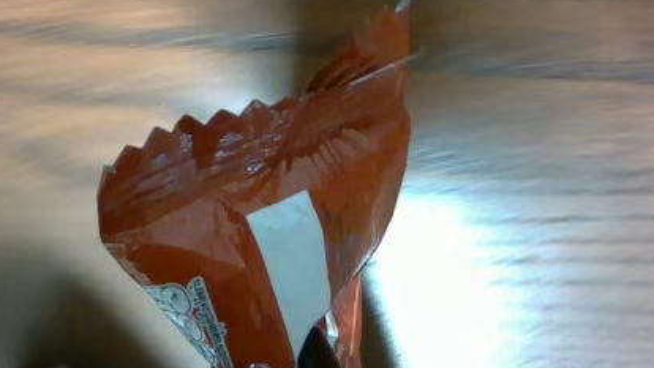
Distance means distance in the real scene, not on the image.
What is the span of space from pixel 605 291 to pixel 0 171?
14.6cm

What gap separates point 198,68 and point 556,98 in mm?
69

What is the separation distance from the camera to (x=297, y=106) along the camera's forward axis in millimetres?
76

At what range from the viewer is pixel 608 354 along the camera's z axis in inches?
4.87

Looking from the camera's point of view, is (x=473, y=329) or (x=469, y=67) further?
(x=473, y=329)

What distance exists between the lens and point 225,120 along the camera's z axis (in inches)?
2.87

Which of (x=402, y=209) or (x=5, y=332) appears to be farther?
(x=5, y=332)

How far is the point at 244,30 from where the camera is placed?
0.099 m

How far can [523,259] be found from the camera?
0.115m

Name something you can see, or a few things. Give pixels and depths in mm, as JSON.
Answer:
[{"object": "snack wrapper", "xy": [269, 204], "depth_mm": 69}]

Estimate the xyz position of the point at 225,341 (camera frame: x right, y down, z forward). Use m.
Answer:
(-0.014, 0.022, 0.069)

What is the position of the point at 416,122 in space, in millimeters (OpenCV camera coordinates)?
(17, -12, 104)

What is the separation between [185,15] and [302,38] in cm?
2.4

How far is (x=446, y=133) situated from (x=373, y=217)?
3.2 cm

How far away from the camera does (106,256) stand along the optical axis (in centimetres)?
13.1

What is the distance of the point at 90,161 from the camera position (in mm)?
118

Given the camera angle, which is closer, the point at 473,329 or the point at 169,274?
the point at 169,274

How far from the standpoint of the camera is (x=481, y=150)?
0.344 feet
